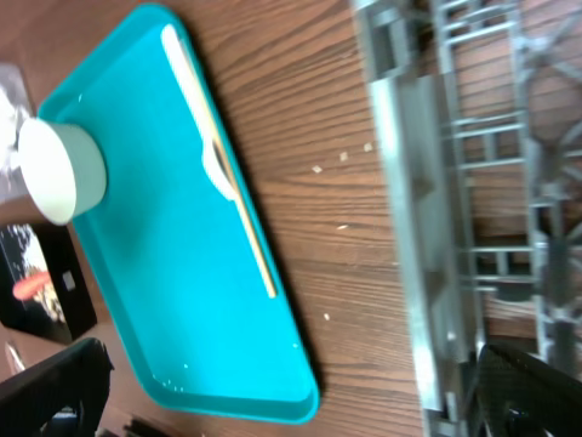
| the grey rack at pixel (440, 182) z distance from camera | 20.4 cm |
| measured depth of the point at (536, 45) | 20.9 cm |
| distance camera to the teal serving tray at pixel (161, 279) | 45.8 cm |
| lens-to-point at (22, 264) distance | 66.7 cm |
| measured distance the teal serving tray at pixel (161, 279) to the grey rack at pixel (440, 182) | 35.2 cm |
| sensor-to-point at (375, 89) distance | 16.2 cm |
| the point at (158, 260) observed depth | 45.2 cm |
